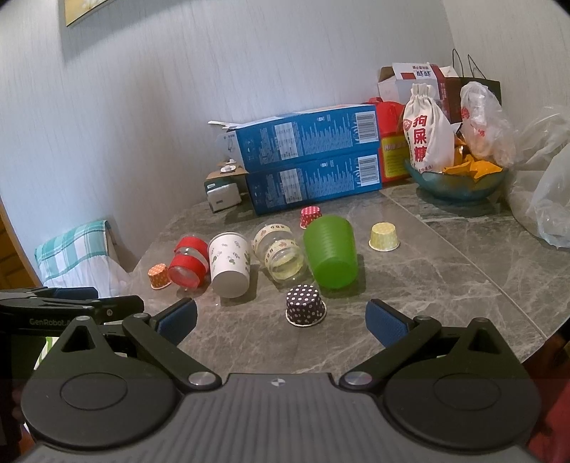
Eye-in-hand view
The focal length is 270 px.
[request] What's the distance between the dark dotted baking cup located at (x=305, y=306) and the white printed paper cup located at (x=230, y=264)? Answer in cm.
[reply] 12.4
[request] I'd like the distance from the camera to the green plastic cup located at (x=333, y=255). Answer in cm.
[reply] 31.7
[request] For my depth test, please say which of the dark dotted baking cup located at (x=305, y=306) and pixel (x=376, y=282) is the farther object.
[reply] pixel (x=376, y=282)
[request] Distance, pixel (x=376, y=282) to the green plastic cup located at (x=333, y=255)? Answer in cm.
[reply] 7.5
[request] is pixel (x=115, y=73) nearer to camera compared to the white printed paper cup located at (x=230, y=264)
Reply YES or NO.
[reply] NO.
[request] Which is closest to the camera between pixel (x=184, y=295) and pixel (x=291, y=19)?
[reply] pixel (x=184, y=295)
